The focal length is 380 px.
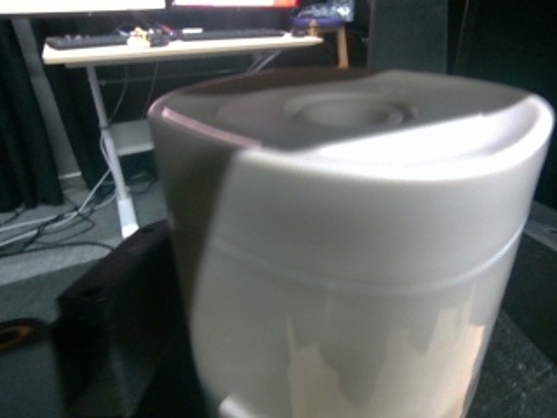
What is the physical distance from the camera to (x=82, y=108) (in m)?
1.740

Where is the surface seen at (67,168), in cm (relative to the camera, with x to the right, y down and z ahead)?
(-100.9, -19.6, 189.7)

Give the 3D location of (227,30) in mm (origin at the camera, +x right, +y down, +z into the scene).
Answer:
(-204, -722, 1546)

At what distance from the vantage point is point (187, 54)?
1.365 meters

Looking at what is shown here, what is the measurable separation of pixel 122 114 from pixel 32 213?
66.1 centimetres

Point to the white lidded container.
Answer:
[350,253]

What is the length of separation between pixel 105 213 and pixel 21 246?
349 millimetres

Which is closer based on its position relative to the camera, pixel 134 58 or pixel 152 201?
pixel 134 58

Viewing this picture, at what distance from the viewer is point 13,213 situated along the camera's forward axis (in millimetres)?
1881

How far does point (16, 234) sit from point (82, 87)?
27.83 inches

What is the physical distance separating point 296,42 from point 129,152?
90.5 centimetres

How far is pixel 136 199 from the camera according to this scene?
6.146 ft

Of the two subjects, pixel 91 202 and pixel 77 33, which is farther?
pixel 91 202

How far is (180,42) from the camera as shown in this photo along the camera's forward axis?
1421 millimetres

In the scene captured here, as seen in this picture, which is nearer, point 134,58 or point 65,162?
point 134,58

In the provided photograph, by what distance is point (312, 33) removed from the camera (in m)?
1.563

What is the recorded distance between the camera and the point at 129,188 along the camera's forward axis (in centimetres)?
193.5

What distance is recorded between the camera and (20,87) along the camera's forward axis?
1621 millimetres
